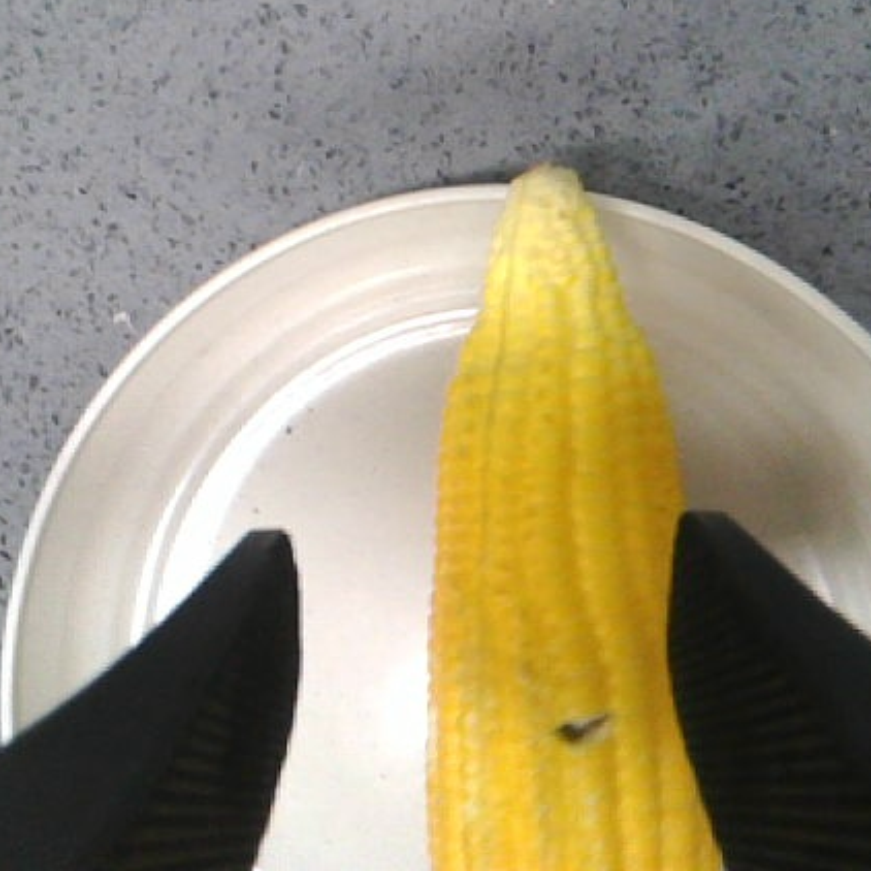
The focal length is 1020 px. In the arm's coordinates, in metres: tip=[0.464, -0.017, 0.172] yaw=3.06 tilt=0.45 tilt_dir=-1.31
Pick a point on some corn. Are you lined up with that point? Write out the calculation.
Corn: at (558, 768)
Where the gripper would land: (525, 527)
Gap right in the picture ≈ 0.006 m
Gap up in the picture ≈ -0.037 m
Picture right, in the arm's axes = (cos(yaw), sin(yaw)) = (cos(3.06), sin(3.06)) = (-0.997, 0.082)
Picture up, in the arm's axes = (-sin(yaw), cos(yaw)) = (-0.082, -0.997)
Move = gap right · picture right + gap up · picture up = 0.006 · (-0.997, 0.082) + (-0.037) · (-0.082, -0.997) = (-0.003, 0.037) m
New position = tip + move = (0.464, -0.017) + (-0.003, 0.037) = (0.461, 0.020) m
Distance to move = √((-0.003)² + 0.037²) = 0.037 m
Lined up (within 0.02 m)? 0.037 ≥ 0.02, so no
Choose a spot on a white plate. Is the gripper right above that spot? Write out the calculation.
White plate: at (279, 405)
Where the gripper would land: (525, 527)
Gap right in the picture ≈ -0.059 m
Gap up in the picture ≈ 0.019 m
Picture right, in the arm's axes = (cos(yaw), sin(yaw)) = (cos(3.06), sin(3.06)) = (-0.997, 0.082)
Picture up, in the arm's axes = (-sin(yaw), cos(yaw)) = (-0.082, -0.997)
Move = gap right · picture right + gap up · picture up = -0.059 · (-0.997, 0.082) + 0.019 · (-0.082, -0.997) = (0.057, -0.024) m
New position = tip + move = (0.464, -0.017) + (0.057, -0.024) = (0.521, -0.041) m
Distance to move = √(0.057² + (-0.024)²) = 0.062 m
Lined up (within 0.02 m)? 0.062 ≥ 0.02, so no
